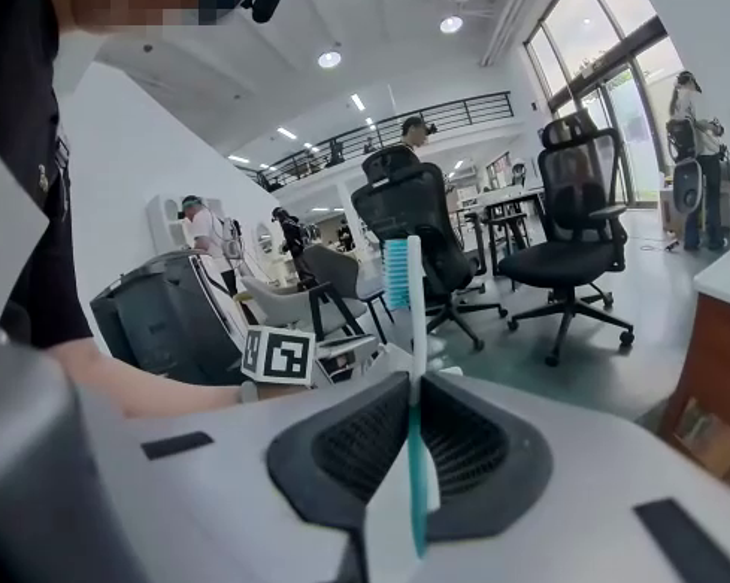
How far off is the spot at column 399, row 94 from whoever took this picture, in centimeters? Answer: 473.2
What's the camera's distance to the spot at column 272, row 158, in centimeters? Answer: 606.0
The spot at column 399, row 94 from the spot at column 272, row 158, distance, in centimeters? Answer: 413.9
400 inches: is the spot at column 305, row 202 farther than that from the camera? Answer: no
